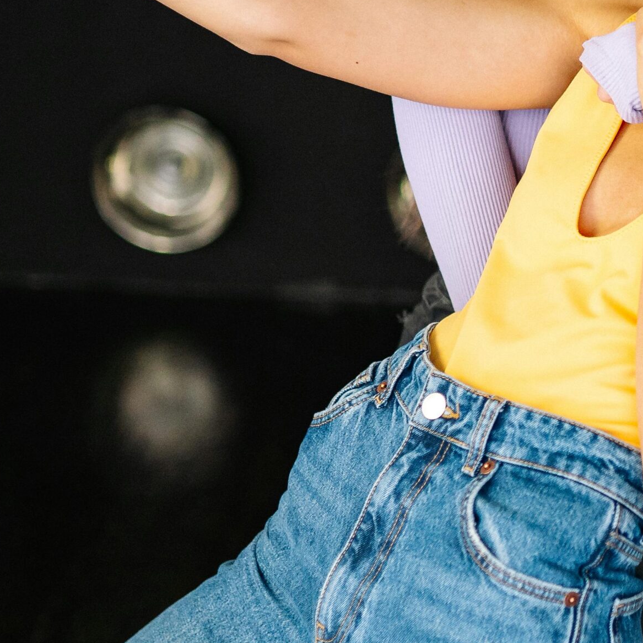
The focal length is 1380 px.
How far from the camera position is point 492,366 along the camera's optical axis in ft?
3.65

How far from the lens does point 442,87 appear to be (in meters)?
1.30

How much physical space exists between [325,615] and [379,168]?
2.98m

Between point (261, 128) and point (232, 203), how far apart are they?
0.24 meters

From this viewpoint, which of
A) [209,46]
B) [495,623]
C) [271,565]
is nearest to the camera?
[495,623]

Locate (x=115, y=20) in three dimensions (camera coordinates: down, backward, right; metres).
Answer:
(-0.86, -3.91, -0.59)

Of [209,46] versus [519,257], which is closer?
[519,257]

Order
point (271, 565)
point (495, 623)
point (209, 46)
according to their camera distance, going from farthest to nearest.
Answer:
point (209, 46), point (271, 565), point (495, 623)

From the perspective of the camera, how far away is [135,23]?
390 centimetres

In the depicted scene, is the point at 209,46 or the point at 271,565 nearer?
the point at 271,565

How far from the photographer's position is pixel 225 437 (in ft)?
10.7

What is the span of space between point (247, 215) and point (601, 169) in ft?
9.75

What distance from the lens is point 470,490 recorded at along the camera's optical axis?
105 cm

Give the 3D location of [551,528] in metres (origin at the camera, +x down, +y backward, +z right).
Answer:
(0.15, -1.03, 0.17)

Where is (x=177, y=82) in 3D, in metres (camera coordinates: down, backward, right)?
(-0.69, -3.96, -0.42)

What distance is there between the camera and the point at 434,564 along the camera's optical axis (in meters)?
1.04

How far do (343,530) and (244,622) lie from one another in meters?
0.13

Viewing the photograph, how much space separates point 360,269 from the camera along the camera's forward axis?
161 inches

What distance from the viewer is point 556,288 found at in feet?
3.66

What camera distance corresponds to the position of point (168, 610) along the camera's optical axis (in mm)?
1232

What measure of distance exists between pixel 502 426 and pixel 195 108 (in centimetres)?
305

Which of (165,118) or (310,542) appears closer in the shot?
(310,542)

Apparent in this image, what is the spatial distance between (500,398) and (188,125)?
2.97 m
